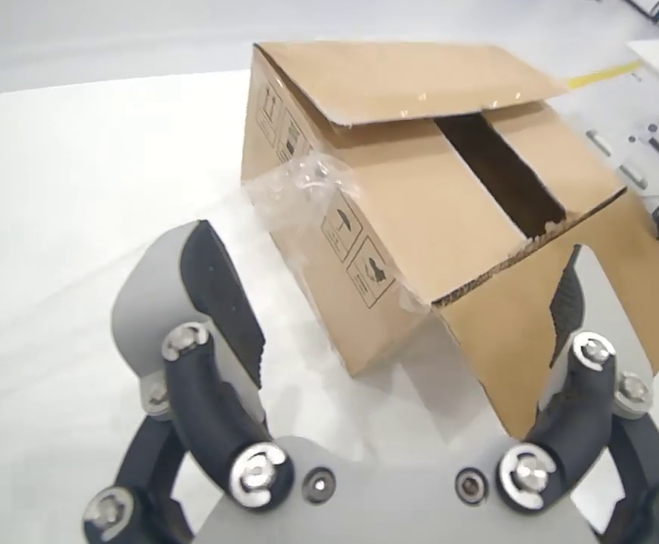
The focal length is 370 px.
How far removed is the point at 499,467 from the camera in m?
0.060

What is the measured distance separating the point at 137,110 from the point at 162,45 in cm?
125.6

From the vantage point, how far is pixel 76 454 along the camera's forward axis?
27.5 cm

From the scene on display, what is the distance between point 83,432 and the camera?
0.281m

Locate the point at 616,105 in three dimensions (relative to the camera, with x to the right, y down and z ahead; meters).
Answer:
(2.175, -1.260, 2.296)

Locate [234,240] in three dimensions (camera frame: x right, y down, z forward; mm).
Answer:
(-90, -31, 369)

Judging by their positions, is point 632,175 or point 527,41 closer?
point 632,175

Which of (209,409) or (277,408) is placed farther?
(277,408)

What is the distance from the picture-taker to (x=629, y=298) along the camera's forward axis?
255mm

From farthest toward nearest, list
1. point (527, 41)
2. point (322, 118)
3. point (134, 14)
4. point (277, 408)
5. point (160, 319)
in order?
1. point (527, 41)
2. point (134, 14)
3. point (277, 408)
4. point (322, 118)
5. point (160, 319)

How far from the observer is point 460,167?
10.11 inches

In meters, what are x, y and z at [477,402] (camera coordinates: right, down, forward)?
(0.142, 0.128, 0.347)

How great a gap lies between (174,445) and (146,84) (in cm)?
46.3

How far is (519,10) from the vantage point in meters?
2.700

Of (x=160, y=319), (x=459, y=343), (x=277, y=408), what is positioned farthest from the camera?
(x=277, y=408)

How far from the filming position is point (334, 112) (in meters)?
0.216

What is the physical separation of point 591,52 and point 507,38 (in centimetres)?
122.9

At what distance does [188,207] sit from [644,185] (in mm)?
2479

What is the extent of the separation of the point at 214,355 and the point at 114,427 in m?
0.250

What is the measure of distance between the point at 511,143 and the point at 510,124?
0.094ft

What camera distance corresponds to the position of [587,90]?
2282 millimetres

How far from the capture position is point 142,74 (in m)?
1.291

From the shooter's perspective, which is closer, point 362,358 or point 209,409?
point 209,409
